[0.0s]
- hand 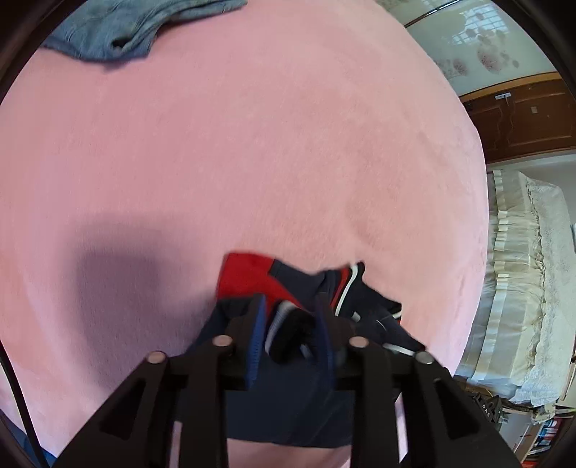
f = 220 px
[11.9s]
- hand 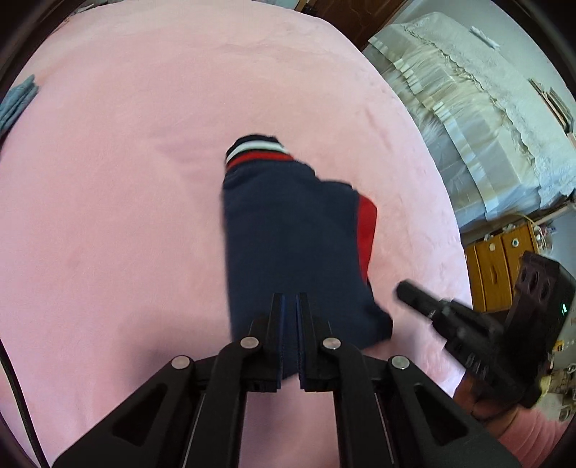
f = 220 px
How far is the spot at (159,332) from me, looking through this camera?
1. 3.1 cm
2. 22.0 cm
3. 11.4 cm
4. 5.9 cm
3
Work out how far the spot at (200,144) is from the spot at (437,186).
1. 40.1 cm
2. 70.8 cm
1
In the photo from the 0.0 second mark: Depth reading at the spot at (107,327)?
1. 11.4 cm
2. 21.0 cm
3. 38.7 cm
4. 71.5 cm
1
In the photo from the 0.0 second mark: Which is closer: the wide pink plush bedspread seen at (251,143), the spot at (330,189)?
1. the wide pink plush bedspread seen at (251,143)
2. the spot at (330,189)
1
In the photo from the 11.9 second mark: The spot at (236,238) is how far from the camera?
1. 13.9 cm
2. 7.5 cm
1
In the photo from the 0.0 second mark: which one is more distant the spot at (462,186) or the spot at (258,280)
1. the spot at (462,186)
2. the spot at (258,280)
1
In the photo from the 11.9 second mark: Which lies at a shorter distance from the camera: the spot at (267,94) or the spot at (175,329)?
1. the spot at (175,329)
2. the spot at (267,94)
1
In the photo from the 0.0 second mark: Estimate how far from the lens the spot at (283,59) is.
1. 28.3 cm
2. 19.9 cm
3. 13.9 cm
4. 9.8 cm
2
